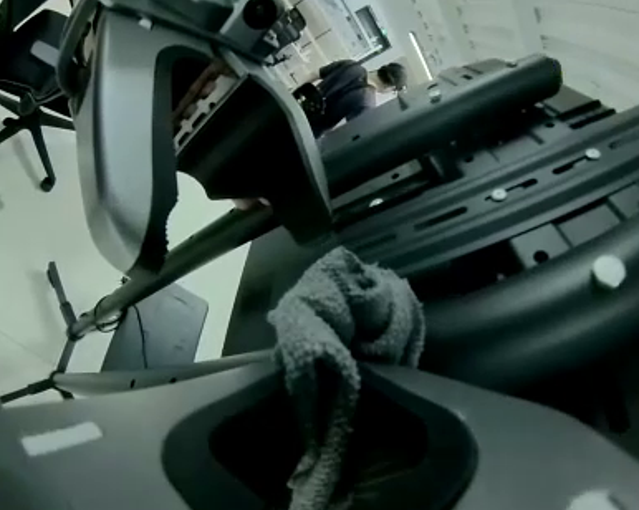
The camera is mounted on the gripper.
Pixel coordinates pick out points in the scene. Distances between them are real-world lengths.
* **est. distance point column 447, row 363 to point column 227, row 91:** 18.0 cm
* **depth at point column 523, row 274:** 9.6 cm
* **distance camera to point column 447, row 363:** 10.8 cm
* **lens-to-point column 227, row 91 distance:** 11.6 cm
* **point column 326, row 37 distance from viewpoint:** 354.3 cm
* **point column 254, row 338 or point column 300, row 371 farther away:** Point column 254, row 338
